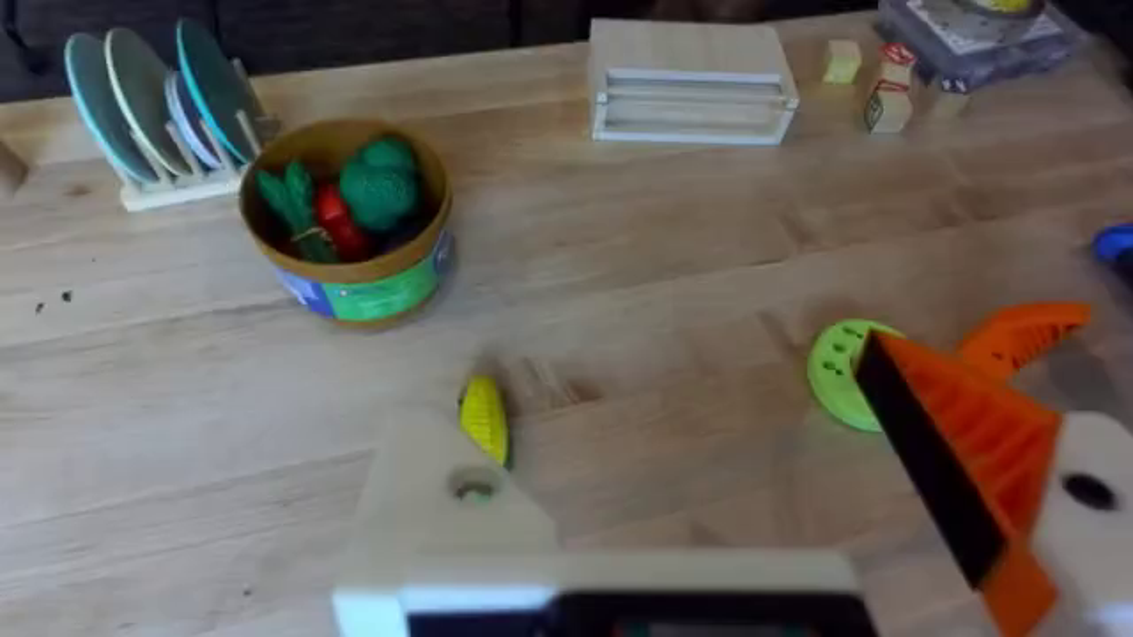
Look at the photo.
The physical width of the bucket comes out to 5.1 inches.
